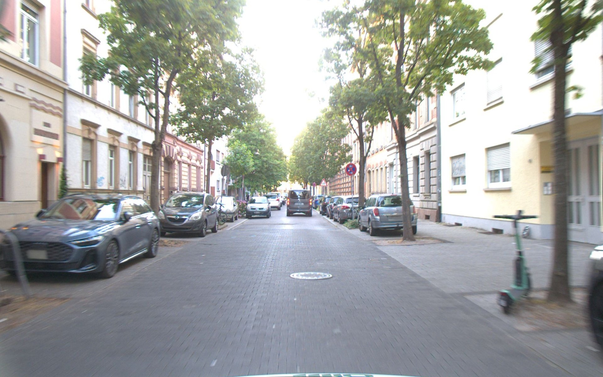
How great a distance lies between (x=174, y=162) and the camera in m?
33.4

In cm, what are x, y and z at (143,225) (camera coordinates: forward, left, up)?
(1124, 362, -84)

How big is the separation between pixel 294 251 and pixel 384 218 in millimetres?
6014

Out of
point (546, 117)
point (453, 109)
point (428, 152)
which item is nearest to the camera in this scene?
point (546, 117)

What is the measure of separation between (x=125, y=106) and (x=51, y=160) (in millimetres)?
7802

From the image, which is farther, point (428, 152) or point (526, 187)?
point (428, 152)

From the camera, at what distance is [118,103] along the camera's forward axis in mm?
23056

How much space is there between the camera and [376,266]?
1061cm

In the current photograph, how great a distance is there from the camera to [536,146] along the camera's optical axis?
14.7 m

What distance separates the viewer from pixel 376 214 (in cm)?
1784

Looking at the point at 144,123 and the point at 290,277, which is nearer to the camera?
the point at 290,277

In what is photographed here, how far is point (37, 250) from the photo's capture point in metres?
8.43

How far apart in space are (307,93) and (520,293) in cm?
1904

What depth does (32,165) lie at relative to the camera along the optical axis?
15301 millimetres

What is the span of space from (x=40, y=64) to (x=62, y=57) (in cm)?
135

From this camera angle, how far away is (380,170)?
135 ft

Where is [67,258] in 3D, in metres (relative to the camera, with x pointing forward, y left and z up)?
(8.48, 3.99, -1.16)

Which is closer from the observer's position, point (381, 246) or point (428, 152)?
point (381, 246)

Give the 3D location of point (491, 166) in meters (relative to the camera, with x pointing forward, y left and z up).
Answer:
(18.35, -6.69, 0.67)

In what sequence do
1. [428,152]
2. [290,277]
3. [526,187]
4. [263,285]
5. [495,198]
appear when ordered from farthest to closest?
1. [428,152]
2. [495,198]
3. [526,187]
4. [290,277]
5. [263,285]

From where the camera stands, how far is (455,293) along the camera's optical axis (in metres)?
7.72

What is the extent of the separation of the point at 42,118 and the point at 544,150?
15220mm

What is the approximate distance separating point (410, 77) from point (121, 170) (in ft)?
46.5
